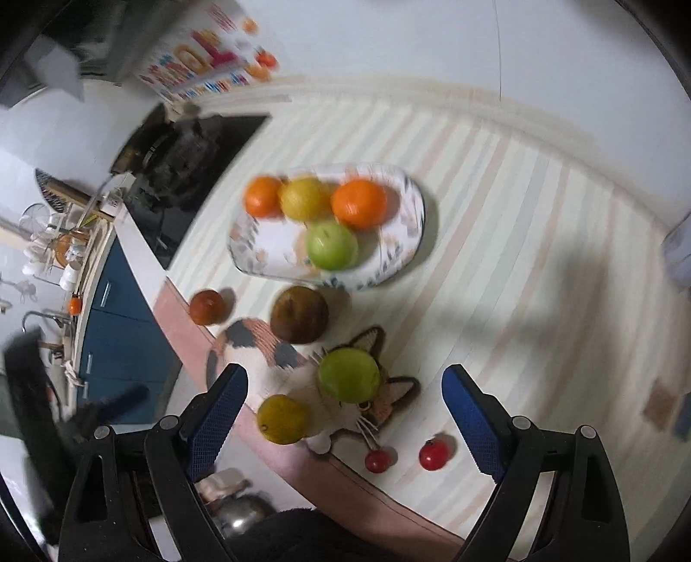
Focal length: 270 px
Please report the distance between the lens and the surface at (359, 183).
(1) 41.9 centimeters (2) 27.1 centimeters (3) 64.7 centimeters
2
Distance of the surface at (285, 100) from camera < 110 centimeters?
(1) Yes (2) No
1
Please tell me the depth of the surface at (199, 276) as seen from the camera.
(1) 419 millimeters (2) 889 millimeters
1
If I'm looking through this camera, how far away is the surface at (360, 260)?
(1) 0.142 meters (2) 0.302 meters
2
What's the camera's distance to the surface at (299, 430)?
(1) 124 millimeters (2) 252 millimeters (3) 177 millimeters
2
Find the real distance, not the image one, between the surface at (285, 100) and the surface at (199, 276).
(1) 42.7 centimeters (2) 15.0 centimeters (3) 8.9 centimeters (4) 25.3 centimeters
1
